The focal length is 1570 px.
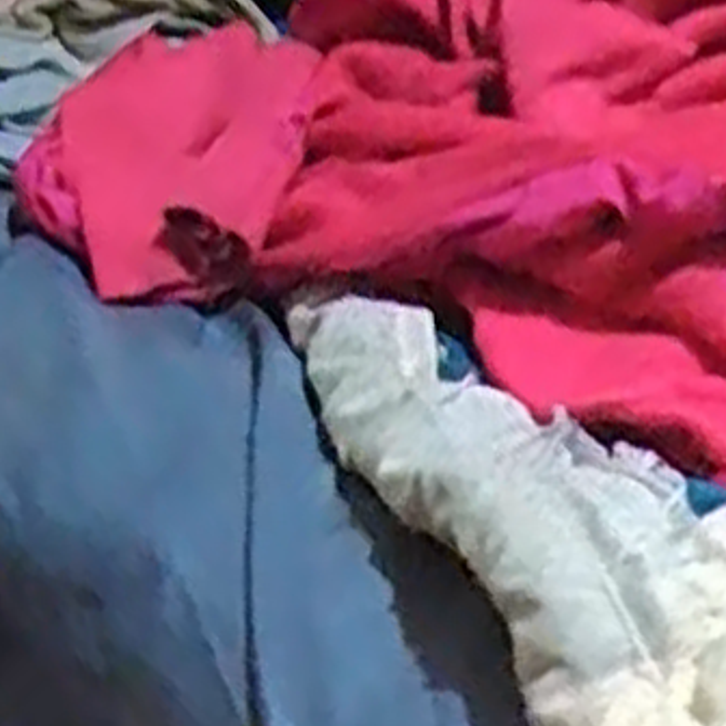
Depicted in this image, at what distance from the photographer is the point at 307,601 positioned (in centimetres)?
32.1

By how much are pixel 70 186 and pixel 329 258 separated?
0.247 feet

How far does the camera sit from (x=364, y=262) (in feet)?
1.285

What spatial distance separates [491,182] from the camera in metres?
0.367

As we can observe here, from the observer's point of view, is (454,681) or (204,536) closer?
(454,681)

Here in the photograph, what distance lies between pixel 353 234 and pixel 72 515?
0.102 metres

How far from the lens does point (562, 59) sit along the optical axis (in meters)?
0.411

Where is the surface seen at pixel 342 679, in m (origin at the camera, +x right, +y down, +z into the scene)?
(-0.004, 0.062, 0.309)

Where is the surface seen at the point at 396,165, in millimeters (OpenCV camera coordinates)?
(8, -49, 393)

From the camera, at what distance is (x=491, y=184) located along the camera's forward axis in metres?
0.367

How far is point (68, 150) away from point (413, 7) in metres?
0.110

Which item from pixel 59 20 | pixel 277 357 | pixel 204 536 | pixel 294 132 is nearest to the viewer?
pixel 204 536

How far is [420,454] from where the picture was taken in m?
0.317

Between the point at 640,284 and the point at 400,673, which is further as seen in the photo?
the point at 640,284

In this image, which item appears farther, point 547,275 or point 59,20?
point 59,20

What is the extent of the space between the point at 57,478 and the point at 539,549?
4.98 inches

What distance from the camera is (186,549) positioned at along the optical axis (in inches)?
13.12

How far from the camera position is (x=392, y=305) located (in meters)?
0.381

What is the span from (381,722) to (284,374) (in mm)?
98

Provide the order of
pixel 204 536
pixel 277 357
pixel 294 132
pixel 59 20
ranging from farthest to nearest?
pixel 59 20, pixel 294 132, pixel 277 357, pixel 204 536

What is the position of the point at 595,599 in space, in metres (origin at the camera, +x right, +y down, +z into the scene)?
(0.040, 0.041, 0.274)

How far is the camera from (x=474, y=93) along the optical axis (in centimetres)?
42.2

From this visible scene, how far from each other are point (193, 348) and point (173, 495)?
0.054m
